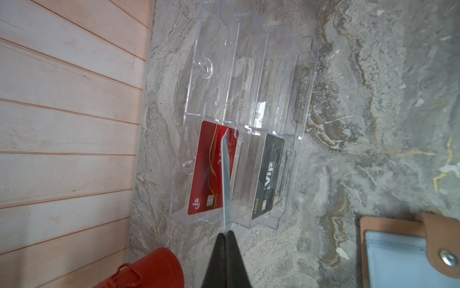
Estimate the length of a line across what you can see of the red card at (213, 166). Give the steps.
Real size ≈ 8.3 cm
Opposite edges: (206, 210), (220, 125)
Apparent size = √((220 − 206)² + (210 − 125)²) = 86 px
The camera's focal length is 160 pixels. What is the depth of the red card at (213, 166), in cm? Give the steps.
Depth = focal length × real size ÷ apparent size = 160 × 8.3 ÷ 86 = 15.4 cm
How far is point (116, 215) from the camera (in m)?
0.366
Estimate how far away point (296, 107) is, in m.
0.199
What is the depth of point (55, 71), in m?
0.258
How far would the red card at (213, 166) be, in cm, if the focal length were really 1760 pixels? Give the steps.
Depth = focal length × real size ÷ apparent size = 1760 × 8.3 ÷ 86 = 169.9 cm
